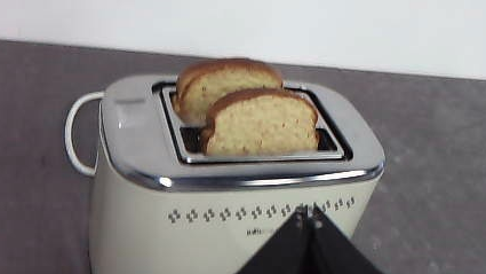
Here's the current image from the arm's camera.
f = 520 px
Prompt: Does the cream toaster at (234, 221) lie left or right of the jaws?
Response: left

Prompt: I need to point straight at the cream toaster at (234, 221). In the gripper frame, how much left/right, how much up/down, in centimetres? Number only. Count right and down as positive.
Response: [-6.0, 15.6]

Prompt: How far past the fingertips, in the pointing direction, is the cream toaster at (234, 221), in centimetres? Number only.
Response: 25.6

